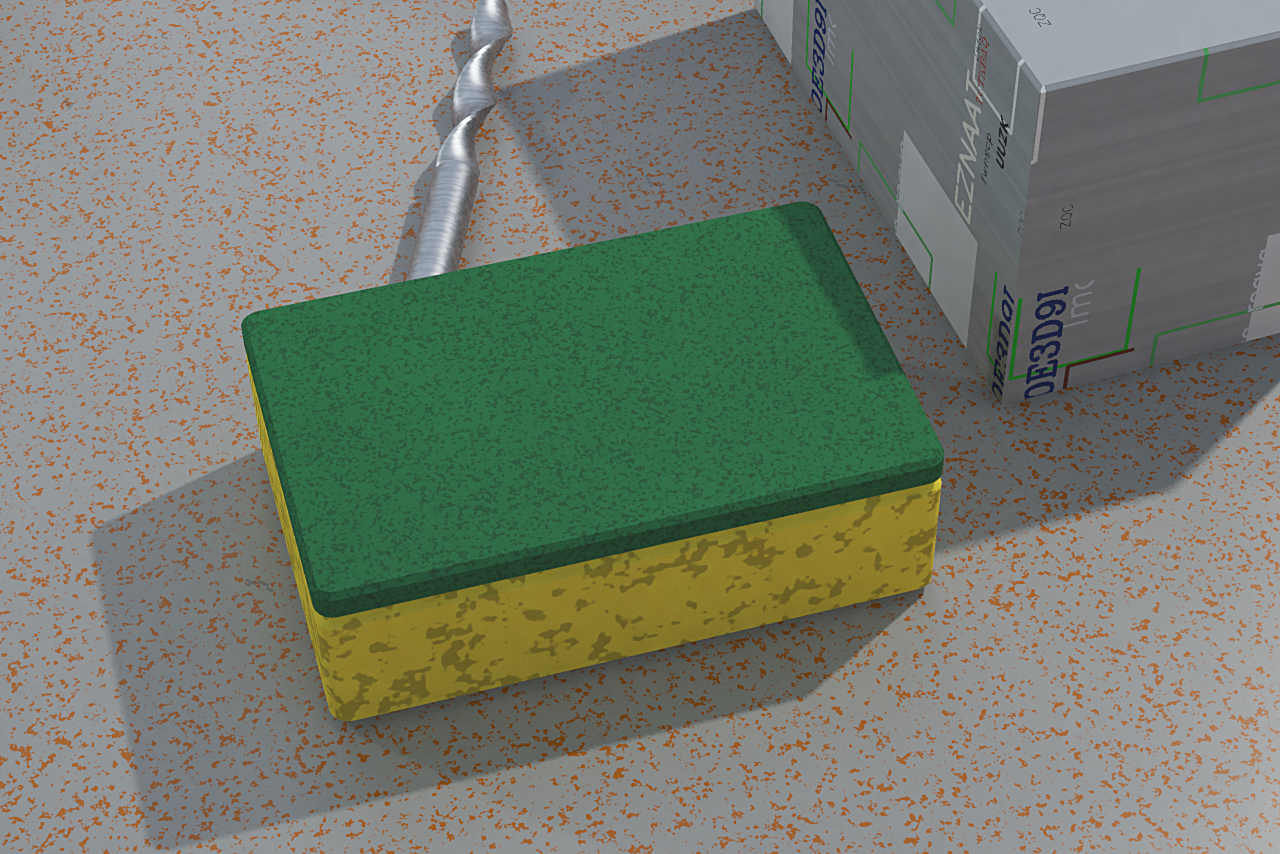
Range to pixel x=313, y=419? Answer in inches. Answer in JSON.
=> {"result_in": 16.9}
How far is the sponge at x=588, y=456 to pixel x=916, y=113? Answer in inches. Answer in JSON.
=> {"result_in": 4.1}
Quick one: depth of the sponge at x=588, y=456? Answer in inches. Answer in JSON.
=> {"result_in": 16.7}
what is distance of pixel x=1099, y=13 to the camera
Answer in inches. Answer in JSON.
=> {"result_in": 17.2}
